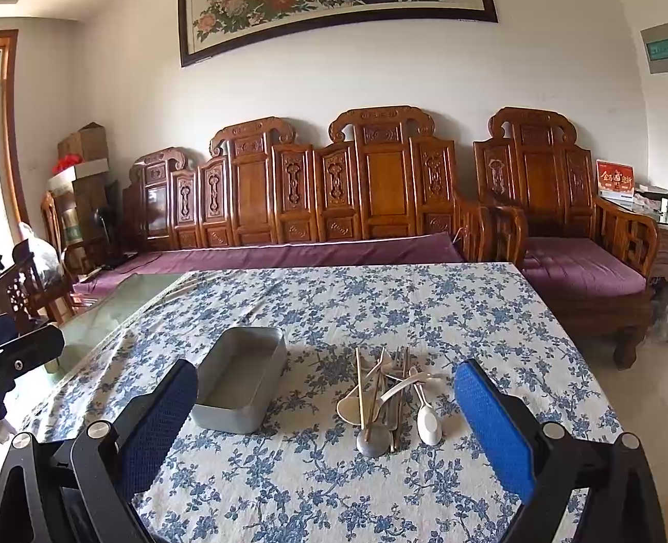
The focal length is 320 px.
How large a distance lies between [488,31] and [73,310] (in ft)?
9.397

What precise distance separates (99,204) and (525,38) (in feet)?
9.215

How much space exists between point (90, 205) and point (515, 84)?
266.3 centimetres

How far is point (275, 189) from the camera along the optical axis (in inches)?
63.13

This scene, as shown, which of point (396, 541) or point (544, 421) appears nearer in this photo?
point (396, 541)

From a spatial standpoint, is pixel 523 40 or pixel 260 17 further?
pixel 260 17

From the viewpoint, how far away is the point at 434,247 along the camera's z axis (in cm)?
130.2

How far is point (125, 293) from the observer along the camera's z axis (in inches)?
36.66

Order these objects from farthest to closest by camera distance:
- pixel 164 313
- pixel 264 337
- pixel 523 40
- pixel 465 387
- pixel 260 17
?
pixel 260 17 > pixel 523 40 > pixel 164 313 > pixel 264 337 > pixel 465 387

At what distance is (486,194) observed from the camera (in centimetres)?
132.3

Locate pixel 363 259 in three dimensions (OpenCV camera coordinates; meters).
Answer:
(0.116, -0.046, 1.268)

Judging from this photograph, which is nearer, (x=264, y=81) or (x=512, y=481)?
(x=512, y=481)

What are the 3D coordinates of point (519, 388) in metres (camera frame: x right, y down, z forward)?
(0.292, 0.181, 0.411)

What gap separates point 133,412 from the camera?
7.1 cm

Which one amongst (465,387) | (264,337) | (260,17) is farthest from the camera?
(260,17)

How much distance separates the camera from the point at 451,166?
4.576ft

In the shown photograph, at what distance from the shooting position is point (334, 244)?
4.902 feet

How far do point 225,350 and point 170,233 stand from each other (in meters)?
1.527

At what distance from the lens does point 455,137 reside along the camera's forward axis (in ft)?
4.609

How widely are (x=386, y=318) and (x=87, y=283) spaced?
1652 mm

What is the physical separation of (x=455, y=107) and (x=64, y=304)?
8.391ft

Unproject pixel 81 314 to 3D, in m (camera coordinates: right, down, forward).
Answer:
(-0.844, 0.141, 0.807)

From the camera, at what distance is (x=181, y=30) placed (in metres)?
1.379
